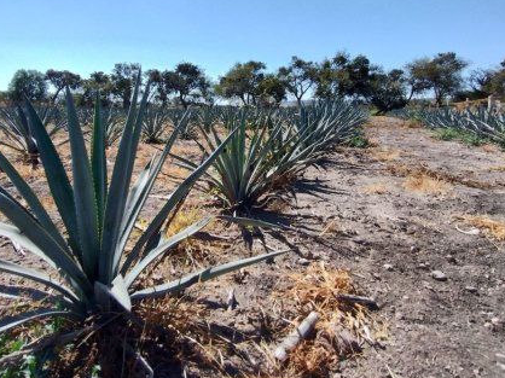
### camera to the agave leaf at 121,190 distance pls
Close to 4.7 feet.

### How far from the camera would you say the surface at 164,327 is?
4.7 feet from the camera.

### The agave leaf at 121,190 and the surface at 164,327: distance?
Just about 1.7 feet.

